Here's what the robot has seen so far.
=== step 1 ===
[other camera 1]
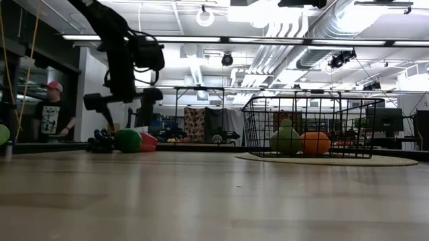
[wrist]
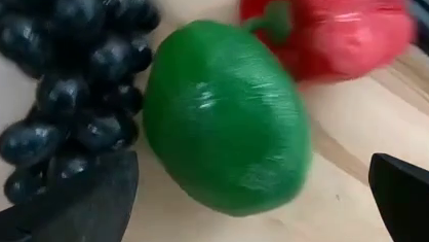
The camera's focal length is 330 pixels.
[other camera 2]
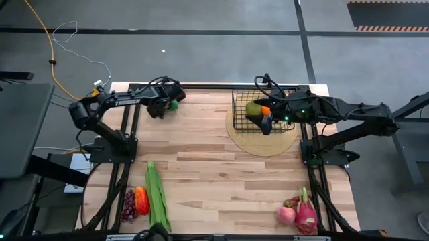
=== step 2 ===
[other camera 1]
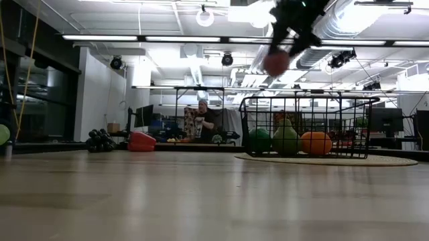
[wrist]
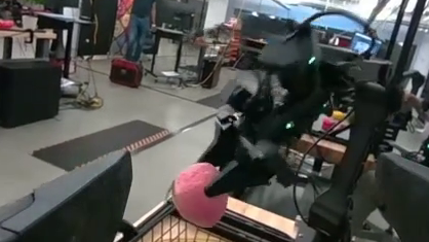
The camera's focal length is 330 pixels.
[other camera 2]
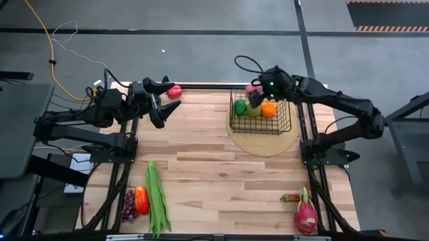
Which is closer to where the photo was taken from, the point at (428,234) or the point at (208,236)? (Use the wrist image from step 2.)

The point at (428,234)

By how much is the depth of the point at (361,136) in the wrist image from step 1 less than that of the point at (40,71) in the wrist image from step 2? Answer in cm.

300 centimetres

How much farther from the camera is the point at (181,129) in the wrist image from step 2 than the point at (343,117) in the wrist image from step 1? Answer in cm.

373 centimetres

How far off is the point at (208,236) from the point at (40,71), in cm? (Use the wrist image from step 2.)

~302 centimetres

